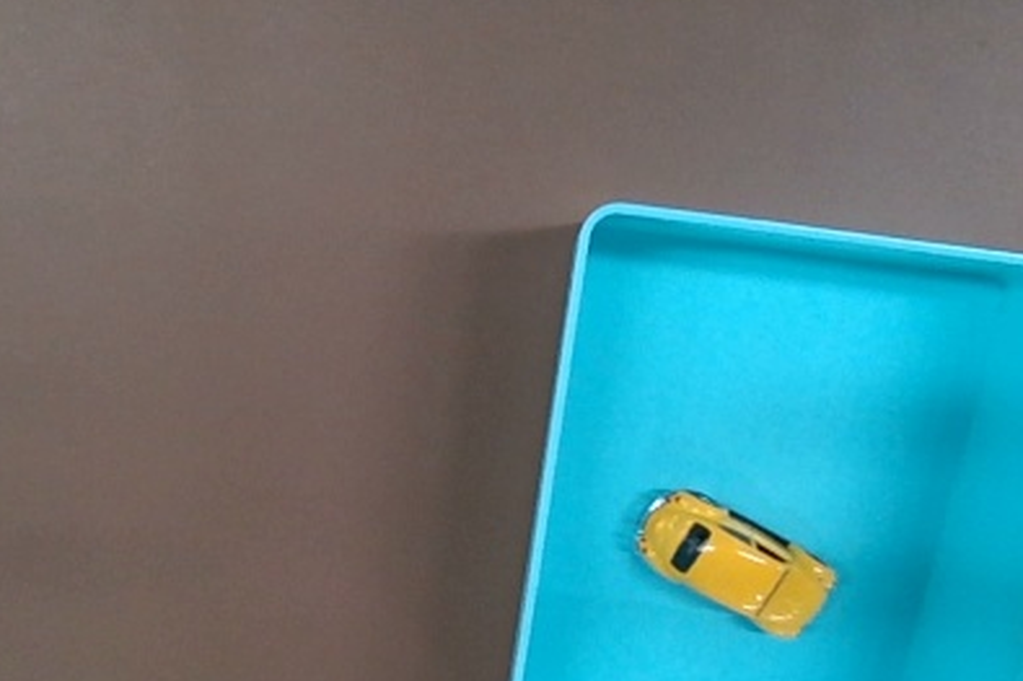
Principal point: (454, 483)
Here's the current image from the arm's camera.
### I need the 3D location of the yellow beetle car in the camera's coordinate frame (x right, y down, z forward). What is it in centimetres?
(12.4, 3.2, 51.1)

